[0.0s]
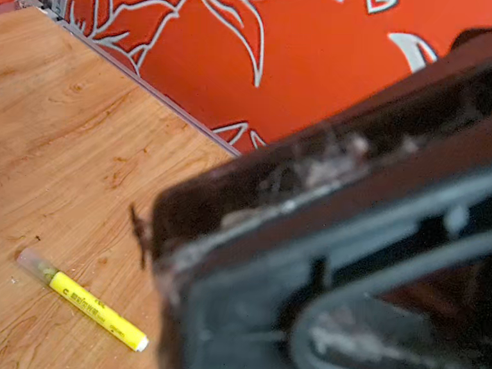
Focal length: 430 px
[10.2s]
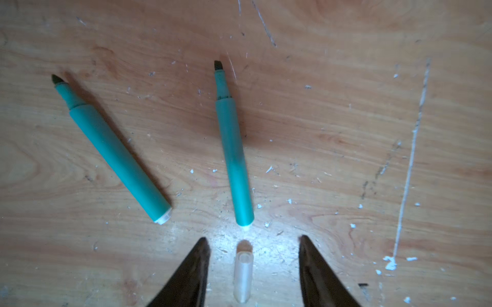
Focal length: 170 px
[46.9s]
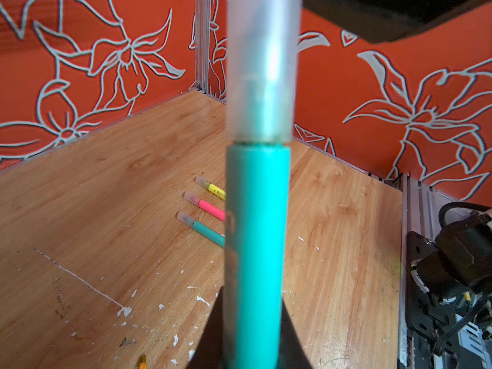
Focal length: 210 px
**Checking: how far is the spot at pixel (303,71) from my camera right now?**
roughly 23.3 in

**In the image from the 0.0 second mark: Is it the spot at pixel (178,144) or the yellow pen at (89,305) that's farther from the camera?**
the spot at pixel (178,144)

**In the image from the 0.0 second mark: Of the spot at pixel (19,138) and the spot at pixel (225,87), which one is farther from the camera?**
the spot at pixel (225,87)

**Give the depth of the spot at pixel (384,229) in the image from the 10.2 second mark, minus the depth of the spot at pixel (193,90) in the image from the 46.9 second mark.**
-23.5 in

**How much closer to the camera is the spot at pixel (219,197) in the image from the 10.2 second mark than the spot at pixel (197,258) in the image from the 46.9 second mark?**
7.8 in

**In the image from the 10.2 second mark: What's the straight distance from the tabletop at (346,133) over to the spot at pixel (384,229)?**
roughly 3.8 in

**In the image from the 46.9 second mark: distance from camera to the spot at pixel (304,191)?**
roughly 19.2 in

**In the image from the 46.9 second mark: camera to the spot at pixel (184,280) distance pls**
roughly 12.6 in

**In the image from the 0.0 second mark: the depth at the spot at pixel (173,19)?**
roughly 26.1 in

